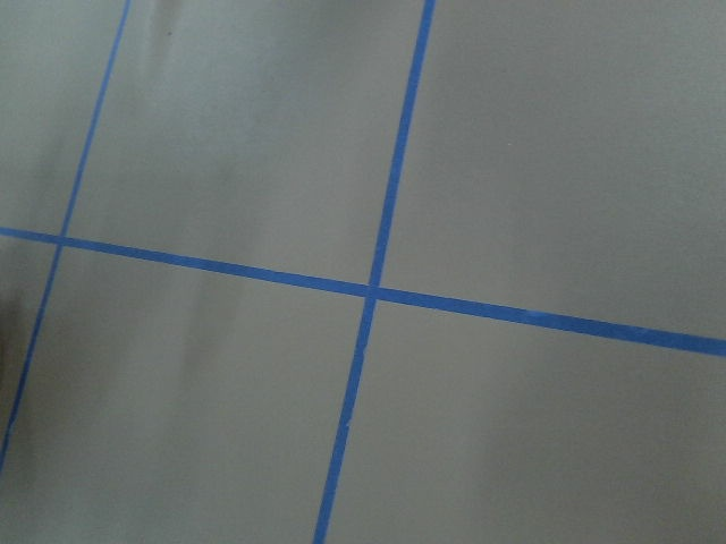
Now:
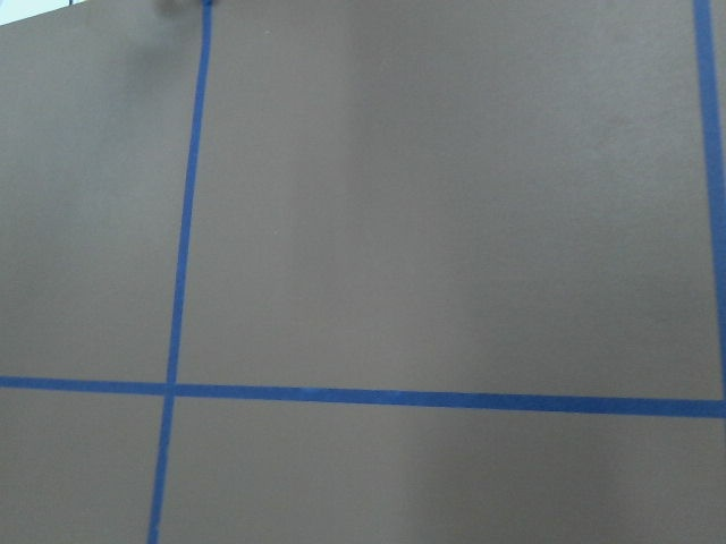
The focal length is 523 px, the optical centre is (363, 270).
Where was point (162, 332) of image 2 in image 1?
[368, 235]
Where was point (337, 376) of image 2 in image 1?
[567, 303]
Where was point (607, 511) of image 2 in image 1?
out of view
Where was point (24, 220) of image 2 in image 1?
[227, 109]
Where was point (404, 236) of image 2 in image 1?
[668, 162]
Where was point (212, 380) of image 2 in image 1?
[420, 289]
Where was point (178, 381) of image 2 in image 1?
[381, 285]
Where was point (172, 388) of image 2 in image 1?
[375, 291]
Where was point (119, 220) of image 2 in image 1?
[329, 118]
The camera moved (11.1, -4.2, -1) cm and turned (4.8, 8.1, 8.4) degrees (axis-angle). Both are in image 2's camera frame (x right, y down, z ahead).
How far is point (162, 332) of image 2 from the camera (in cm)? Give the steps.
Match in image 1: (368, 235)
Lens distortion: small
With the camera's turn undone = (368, 235) rotated by (-4.8, -8.1, -8.4) degrees = (292, 284)
Parallax in x = 292 - 162 = 130 px
Pixels from centre = 292 - 363 = -71 px
Depth = (focal length * move right - pixels from centre * move ahead) / parallax = (523 * 11.1 - (-71) * (-1)) / 130 = (5805.3 - 71) / 130 = 5734.3 / 130 = 44.1 cm
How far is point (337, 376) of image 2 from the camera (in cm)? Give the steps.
Match in image 1: (567, 303)
Lens distortion: small
With the camera's turn undone = (567, 303) rotated by (-4.8, -8.1, -8.4) degrees = (493, 321)
Parallax in x = 493 - 337 = 156 px
Pixels from centre = 493 - 363 = 130 px
Depth = (focal length * move right - pixels from centre * move ahead) / parallax = (523 * 11.1 - 130 * (-1)) / 156 = (5805.3 - (-130)) / 156 = 5935.3 / 156 = 38.0 cm
